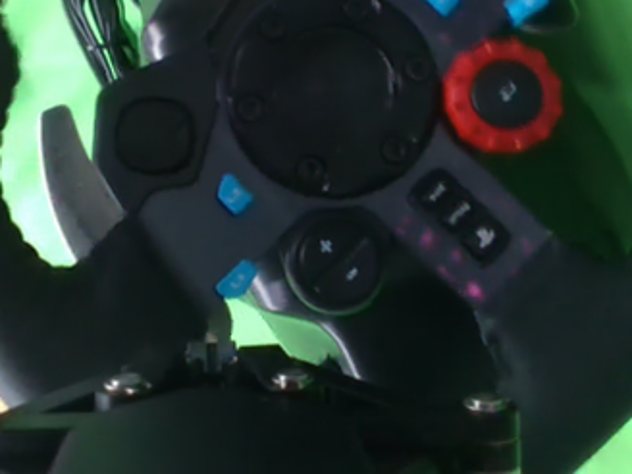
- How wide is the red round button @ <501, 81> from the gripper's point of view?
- Something like 3.5 centimeters.
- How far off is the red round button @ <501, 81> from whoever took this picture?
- About 27.4 centimeters from the camera.
